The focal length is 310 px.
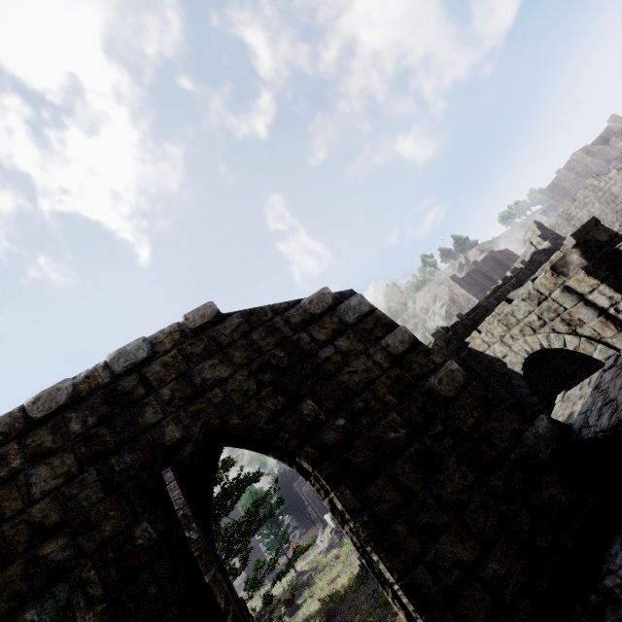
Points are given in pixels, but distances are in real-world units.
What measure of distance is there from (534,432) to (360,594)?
1370 centimetres

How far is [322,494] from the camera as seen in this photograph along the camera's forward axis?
13.9 ft

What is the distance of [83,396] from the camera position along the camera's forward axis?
457 centimetres

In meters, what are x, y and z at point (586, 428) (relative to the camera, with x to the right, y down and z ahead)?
(3.74, 1.59, 4.22)

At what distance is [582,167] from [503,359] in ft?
298

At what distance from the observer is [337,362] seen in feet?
16.4

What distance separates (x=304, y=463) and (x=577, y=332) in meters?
8.16

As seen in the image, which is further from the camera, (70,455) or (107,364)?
(107,364)

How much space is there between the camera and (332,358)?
16.5 ft

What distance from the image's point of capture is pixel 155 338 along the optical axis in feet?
16.8

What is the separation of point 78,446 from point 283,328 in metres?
3.28

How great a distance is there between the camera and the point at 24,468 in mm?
4039

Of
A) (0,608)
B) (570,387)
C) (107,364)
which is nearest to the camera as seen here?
(0,608)

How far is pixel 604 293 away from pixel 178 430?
9281 mm

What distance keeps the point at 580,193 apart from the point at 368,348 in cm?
3226

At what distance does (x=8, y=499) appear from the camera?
386 cm

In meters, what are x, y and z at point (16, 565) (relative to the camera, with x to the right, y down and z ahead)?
(-3.34, 2.88, 3.53)

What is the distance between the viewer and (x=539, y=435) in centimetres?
446

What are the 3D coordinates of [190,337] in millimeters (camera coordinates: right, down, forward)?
(-1999, 441, 5137)

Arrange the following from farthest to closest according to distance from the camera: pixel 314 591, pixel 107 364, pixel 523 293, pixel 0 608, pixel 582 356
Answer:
pixel 314 591, pixel 582 356, pixel 523 293, pixel 107 364, pixel 0 608

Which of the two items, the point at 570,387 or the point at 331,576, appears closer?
the point at 570,387

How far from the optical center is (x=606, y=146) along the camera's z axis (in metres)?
69.5

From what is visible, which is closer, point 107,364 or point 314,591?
point 107,364
